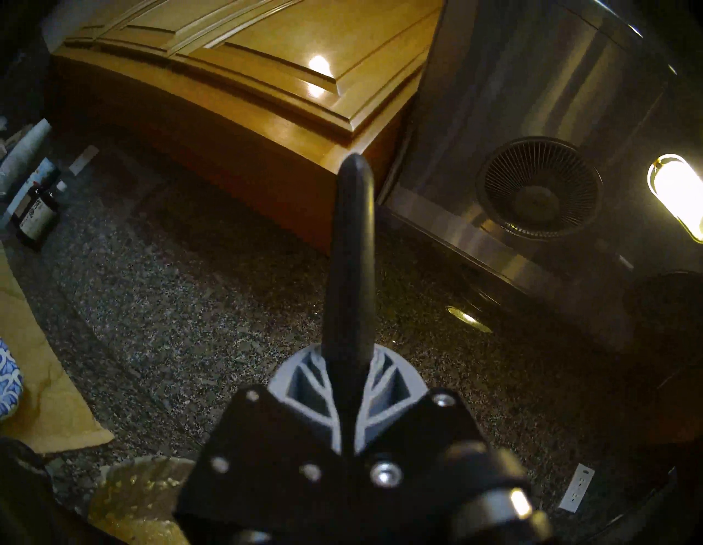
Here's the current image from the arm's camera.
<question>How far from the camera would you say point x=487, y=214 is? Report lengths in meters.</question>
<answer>approx. 0.510 meters</answer>
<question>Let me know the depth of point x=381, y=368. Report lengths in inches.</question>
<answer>approx. 3.8 inches</answer>
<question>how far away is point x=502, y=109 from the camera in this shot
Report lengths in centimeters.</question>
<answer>approx. 35.0 centimeters</answer>
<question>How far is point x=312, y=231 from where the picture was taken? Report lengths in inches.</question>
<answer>approx. 21.1 inches</answer>
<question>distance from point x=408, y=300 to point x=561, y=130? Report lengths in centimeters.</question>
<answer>approx. 40.4 centimeters</answer>
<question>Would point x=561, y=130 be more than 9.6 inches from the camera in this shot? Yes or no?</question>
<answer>yes</answer>
